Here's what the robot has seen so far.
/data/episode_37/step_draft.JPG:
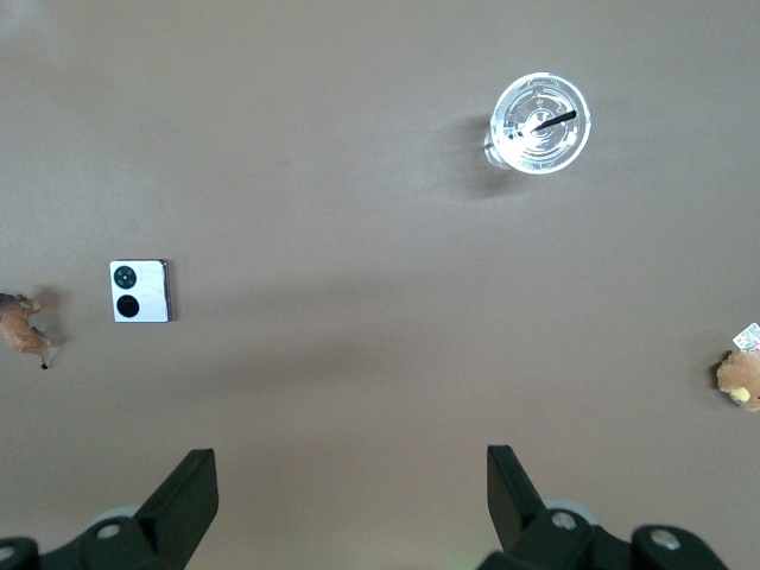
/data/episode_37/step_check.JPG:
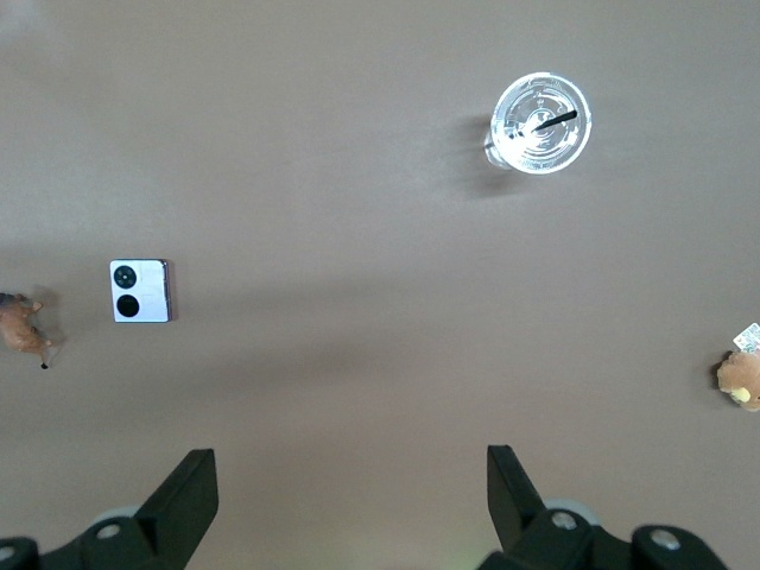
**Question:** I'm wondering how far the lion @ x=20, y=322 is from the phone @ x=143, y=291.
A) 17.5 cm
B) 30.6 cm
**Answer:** A

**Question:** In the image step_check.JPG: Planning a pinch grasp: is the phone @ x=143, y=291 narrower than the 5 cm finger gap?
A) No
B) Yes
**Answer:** A

